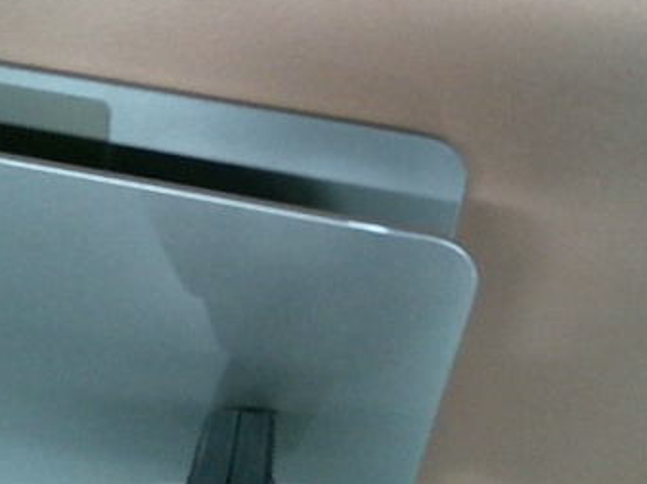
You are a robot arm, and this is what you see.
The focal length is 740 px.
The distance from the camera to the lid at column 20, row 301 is 16.1 centimeters.
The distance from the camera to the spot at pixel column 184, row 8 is 16.5 centimeters.
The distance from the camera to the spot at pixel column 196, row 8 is 16.5 centimeters.
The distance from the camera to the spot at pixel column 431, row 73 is 16.8 centimeters.
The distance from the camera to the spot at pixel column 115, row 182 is 14.6 centimeters.
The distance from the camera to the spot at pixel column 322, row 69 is 16.9 centimeters.
